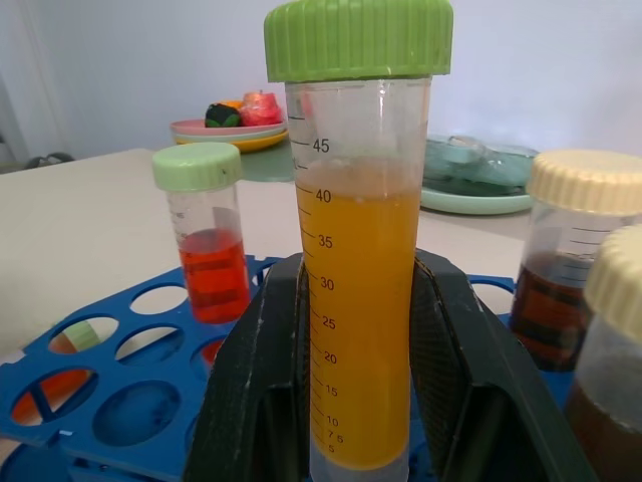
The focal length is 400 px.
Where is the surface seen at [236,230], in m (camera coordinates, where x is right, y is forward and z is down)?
(-0.033, 0.165, -0.004)

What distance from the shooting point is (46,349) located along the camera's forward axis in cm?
16.1

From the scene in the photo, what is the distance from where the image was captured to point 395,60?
0.062 metres

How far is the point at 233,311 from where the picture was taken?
17.7 cm

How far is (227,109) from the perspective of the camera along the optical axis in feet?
2.118

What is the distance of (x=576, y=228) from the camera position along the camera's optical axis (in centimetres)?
12.4

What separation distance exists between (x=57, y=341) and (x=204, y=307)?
0.067m

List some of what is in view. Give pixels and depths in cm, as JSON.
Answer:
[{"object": "green cap", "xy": [359, 42], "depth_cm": 6.1}]

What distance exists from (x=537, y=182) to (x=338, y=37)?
99 millimetres

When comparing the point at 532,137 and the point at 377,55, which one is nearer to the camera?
the point at 377,55

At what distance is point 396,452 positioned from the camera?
3.75 inches

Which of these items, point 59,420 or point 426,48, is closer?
point 426,48

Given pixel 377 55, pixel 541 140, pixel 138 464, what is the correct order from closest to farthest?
1. pixel 377 55
2. pixel 138 464
3. pixel 541 140

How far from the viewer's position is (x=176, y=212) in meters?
0.157

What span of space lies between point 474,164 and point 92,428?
14.08 inches

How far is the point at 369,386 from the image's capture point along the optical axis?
0.086 meters

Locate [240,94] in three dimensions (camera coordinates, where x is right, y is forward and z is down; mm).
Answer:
(-145, 761, -279)
